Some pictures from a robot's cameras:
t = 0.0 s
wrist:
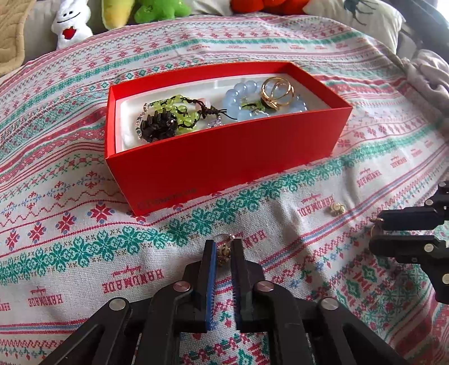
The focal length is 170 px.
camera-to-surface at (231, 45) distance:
12 in
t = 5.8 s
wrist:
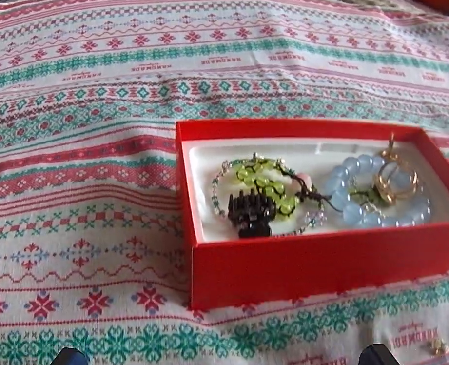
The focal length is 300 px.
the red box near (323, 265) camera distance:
7 in
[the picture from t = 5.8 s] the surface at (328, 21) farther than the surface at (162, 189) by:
7 in
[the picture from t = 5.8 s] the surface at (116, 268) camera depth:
7 in
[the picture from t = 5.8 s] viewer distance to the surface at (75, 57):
14 in
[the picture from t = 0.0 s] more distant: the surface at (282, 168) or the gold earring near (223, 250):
The surface at (282, 168)
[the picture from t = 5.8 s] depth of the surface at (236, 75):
13 in
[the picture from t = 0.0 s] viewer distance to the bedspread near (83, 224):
4 in
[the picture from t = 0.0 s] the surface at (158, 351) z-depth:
2 in
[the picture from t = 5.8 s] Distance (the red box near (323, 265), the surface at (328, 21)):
15 in
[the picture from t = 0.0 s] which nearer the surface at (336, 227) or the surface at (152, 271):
The surface at (152, 271)
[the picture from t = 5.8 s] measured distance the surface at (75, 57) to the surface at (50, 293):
11 in
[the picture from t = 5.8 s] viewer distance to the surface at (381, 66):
16 in
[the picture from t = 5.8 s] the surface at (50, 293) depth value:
6 in
